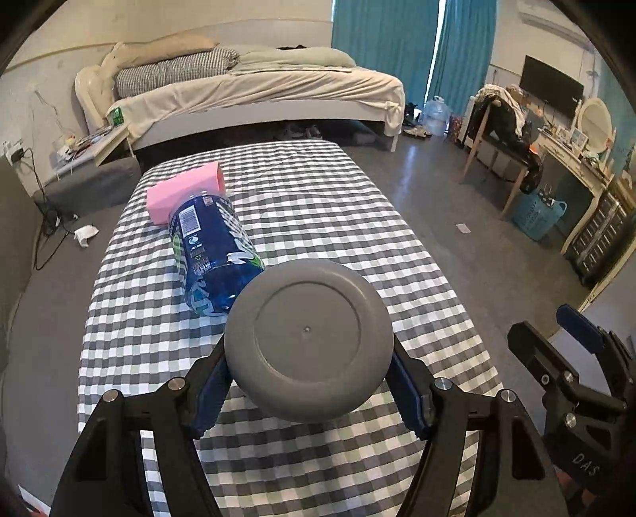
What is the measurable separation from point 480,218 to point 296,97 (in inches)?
52.53

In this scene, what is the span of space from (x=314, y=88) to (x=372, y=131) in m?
0.756

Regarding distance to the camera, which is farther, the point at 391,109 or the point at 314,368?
the point at 391,109

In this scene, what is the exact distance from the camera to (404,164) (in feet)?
5.035

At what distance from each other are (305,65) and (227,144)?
867 millimetres

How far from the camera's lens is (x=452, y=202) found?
1.266 metres

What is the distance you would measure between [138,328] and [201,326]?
0.067 metres

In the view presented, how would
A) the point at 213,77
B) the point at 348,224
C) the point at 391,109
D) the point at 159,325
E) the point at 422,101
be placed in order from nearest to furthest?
the point at 159,325, the point at 348,224, the point at 213,77, the point at 391,109, the point at 422,101

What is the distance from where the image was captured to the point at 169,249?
0.793ft

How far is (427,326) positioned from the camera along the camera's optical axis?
0.200 meters

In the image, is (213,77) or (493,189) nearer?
(213,77)

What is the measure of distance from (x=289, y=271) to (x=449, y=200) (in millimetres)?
1531

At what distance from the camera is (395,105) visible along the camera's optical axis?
4.282 feet

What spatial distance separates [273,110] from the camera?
4.038ft

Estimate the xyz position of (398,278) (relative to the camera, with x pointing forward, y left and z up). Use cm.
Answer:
(23.4, -9.0, -0.7)

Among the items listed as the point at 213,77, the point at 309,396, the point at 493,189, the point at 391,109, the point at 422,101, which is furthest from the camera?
the point at 422,101

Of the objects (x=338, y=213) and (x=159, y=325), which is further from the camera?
(x=338, y=213)

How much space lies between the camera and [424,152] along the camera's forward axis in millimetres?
1762

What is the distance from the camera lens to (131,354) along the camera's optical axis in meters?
0.166

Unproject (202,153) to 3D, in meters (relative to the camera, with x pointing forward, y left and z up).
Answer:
(0.409, 0.209, 0.233)

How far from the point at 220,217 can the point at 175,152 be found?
1.689 meters

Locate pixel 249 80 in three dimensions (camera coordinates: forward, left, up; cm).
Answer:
(106.1, 34.2, 110.8)

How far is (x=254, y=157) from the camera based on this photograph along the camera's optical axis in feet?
1.287
